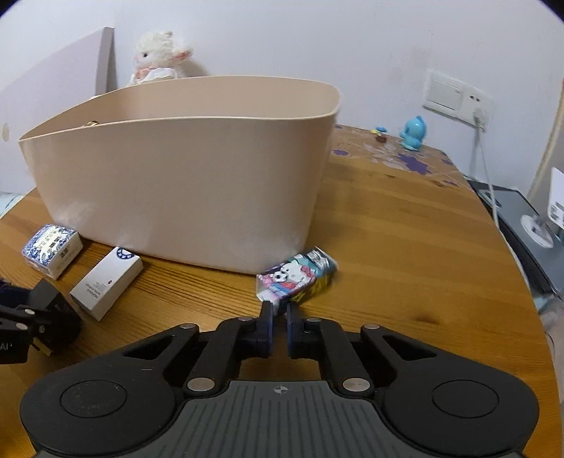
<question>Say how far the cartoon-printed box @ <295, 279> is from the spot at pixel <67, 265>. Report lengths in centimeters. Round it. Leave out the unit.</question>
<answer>21</answer>
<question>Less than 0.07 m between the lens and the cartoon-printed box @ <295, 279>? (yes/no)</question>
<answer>No</answer>
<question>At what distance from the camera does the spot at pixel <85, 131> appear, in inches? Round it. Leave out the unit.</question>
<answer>4</answer>
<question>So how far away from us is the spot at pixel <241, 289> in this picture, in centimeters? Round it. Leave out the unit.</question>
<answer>18</answer>
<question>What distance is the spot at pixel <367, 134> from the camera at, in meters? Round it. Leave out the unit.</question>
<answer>0.49</answer>
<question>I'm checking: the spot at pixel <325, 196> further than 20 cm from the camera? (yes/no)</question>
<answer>Yes</answer>
